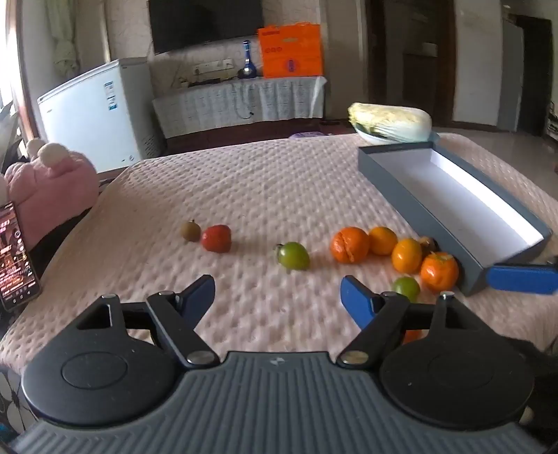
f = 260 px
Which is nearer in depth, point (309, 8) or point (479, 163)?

point (479, 163)

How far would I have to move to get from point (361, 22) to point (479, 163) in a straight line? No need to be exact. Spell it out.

one thousand nine hundred twenty-four millimetres

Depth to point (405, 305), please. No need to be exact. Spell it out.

eighty-six millimetres

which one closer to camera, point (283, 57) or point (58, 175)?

point (58, 175)

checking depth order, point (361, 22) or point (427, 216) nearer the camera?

point (427, 216)

